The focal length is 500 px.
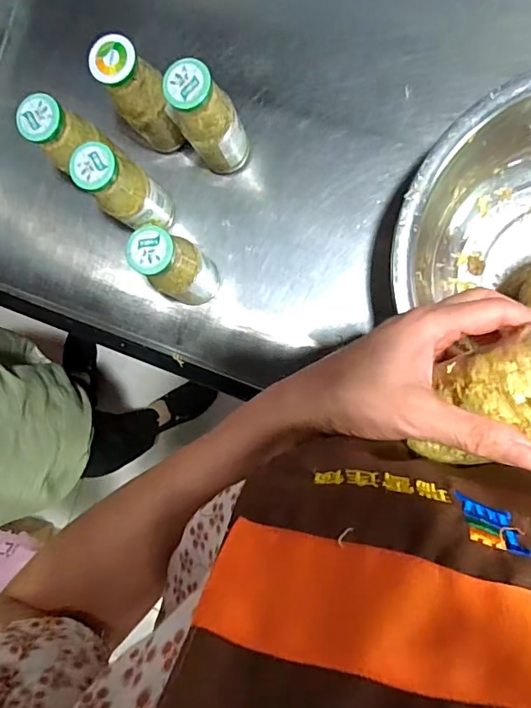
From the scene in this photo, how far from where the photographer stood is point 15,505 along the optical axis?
2.384 ft

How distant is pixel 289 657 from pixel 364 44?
2.286 feet

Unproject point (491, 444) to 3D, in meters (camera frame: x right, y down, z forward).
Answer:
(0.108, 0.043, 0.239)

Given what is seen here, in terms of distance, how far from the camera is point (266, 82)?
64.4cm

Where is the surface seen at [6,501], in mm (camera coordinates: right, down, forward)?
(-366, 208, 701)

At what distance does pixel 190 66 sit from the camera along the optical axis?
1.596ft

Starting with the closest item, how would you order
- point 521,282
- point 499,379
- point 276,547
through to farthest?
point 276,547, point 499,379, point 521,282

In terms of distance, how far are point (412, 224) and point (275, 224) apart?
203mm

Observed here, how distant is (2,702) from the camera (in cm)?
19.1

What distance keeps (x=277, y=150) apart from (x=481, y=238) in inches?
10.91

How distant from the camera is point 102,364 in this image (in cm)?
149.4

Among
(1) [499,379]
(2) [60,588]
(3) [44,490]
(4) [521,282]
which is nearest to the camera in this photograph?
(1) [499,379]

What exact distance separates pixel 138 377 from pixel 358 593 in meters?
1.453

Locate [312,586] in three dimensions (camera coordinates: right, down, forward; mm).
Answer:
(15, 71, 152)

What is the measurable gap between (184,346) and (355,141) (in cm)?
34.0

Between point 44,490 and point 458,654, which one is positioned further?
point 44,490

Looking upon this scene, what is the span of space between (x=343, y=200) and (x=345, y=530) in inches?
21.00

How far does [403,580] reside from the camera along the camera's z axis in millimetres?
152

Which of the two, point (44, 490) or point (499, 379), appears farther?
point (44, 490)

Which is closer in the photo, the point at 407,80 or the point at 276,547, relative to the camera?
the point at 276,547

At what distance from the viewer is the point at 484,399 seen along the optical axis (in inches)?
10.01

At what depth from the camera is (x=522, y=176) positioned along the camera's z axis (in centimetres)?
57.9

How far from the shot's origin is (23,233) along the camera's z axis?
27.67 inches
